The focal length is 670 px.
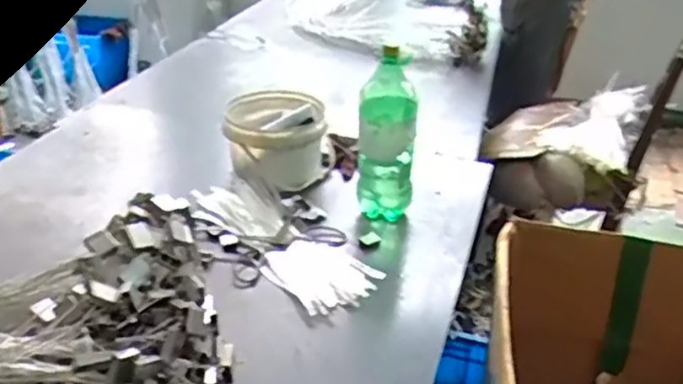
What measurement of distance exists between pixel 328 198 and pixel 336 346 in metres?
0.529

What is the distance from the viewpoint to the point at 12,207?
1.359 metres

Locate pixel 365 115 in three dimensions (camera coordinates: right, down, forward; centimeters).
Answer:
(4.4, -14.0, 123.0)

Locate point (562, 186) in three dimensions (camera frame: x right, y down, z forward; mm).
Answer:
(630, -16, 1906)

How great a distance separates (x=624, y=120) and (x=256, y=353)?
1.736 metres

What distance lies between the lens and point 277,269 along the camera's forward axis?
110.5cm

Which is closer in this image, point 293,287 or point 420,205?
point 293,287

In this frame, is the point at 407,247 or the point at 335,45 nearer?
the point at 407,247

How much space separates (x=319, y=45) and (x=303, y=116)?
4.647ft

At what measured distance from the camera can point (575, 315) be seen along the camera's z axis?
1326mm

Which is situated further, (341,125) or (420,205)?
(341,125)

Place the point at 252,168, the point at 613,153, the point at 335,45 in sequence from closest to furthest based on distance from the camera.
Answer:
the point at 252,168
the point at 613,153
the point at 335,45

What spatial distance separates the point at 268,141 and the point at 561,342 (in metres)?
0.722

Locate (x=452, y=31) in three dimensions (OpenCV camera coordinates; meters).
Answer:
(0.419, -0.608, 2.532)

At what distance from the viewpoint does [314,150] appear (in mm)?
1411

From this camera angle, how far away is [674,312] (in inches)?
49.61

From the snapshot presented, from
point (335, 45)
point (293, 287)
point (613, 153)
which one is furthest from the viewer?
point (335, 45)

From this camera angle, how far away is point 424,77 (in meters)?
2.358

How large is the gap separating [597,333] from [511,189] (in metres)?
0.638

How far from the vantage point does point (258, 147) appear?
1.328 meters

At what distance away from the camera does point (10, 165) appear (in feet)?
4.595

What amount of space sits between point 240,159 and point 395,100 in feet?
1.143

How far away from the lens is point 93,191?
135.7cm
